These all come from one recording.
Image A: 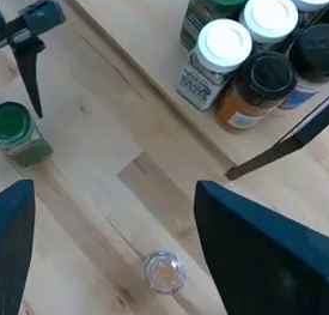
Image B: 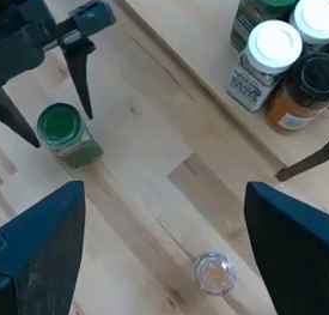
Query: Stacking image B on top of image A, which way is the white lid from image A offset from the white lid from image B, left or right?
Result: Left.
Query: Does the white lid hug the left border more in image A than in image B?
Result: Yes.
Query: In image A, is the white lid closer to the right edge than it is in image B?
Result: No.
